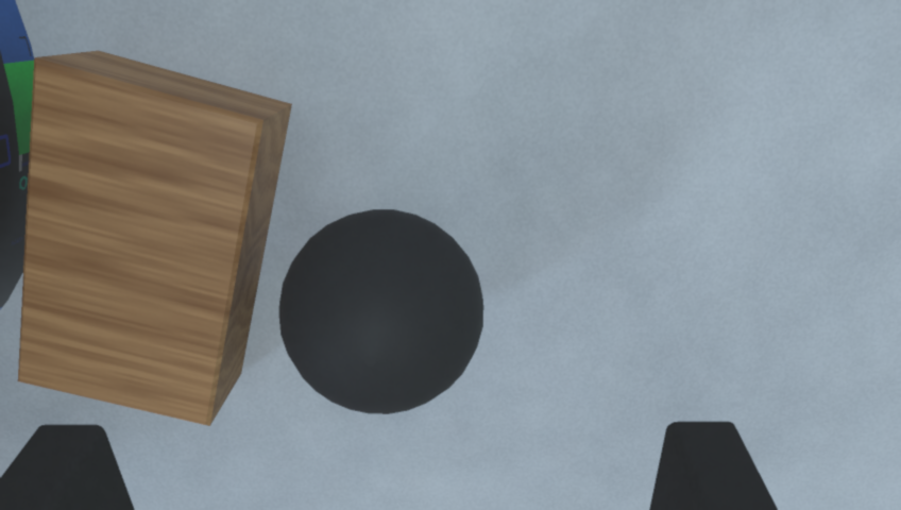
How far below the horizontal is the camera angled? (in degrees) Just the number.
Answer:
70
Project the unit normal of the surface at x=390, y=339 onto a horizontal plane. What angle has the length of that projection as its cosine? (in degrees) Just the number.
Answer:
78
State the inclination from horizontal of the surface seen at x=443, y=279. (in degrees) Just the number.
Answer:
57
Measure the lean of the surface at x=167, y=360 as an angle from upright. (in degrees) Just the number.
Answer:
90
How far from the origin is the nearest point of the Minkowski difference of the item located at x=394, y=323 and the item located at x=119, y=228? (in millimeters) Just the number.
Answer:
9
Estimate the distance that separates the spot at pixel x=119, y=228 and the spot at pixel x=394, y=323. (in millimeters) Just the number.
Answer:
55
